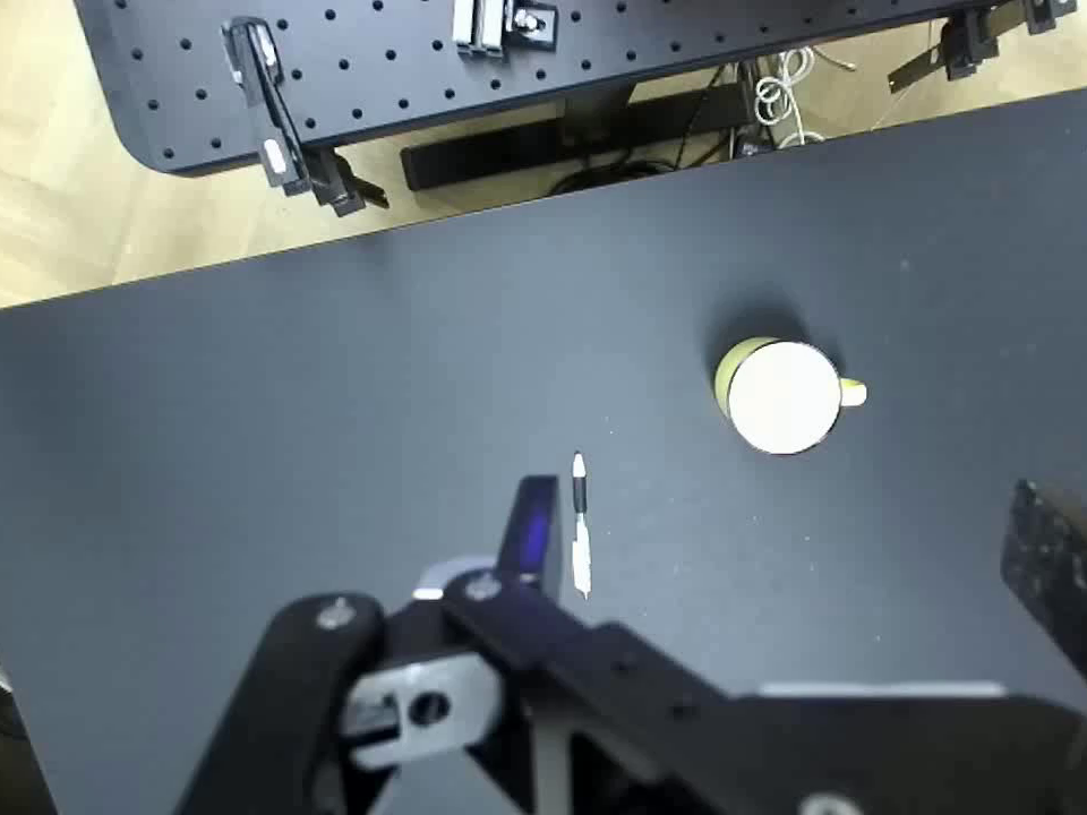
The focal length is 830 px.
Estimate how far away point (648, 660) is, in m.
0.093
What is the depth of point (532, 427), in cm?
74.6
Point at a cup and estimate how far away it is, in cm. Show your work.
Pixel: (781, 388)
Edge pixels: (739, 433), (821, 352)
Apparent size = √((821 − 739)² + (433 − 352)²) = 115 px
Actual size ≈ 9.2 cm
Depth = focal length × actual size / apparent size = 830 × 9.2 / 115 = 66.4 cm
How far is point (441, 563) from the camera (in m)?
0.760
